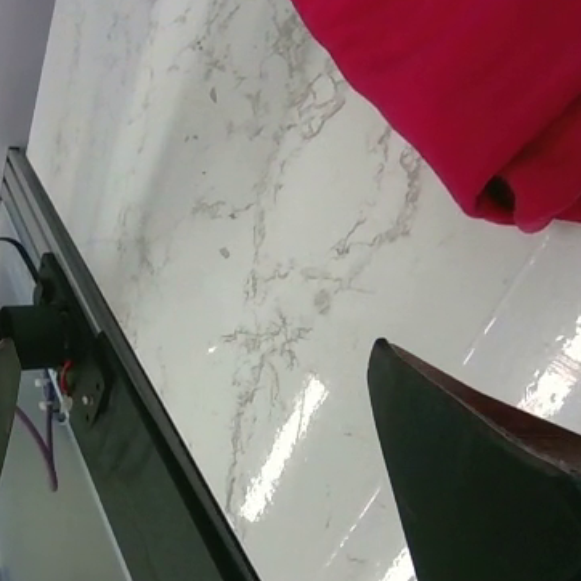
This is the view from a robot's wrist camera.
How far is it, along the gripper's heading, from the fingertips to the cloth @ (525, 29)? -> 10.0 cm ahead.
Sideways, where's the cloth @ (525, 29) compared to the fingertips? -> My estimate is 10.3 cm right.
